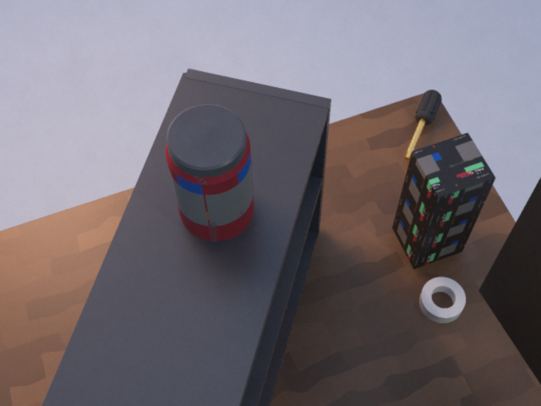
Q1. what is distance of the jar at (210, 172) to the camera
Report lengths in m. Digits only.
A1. 0.648

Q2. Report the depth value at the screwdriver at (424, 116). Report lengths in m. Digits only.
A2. 1.164

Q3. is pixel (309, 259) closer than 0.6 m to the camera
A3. no

